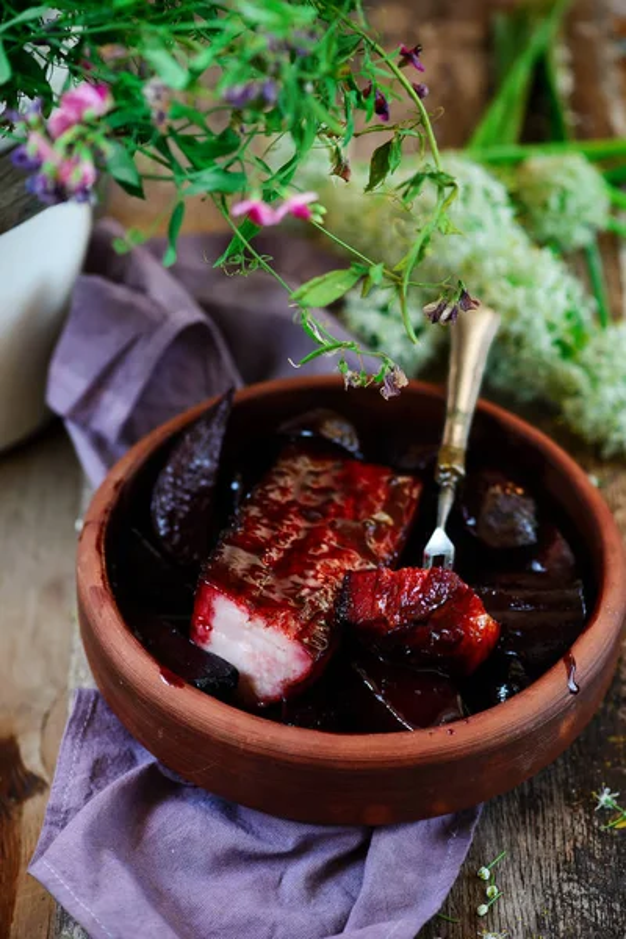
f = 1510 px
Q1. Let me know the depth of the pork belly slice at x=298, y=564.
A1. About 538 millimetres.

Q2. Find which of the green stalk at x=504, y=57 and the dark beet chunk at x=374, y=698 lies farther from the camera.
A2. The green stalk.

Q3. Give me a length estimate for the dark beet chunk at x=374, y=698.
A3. About 60 millimetres.

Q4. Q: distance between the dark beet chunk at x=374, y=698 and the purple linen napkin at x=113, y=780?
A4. About 105 millimetres.

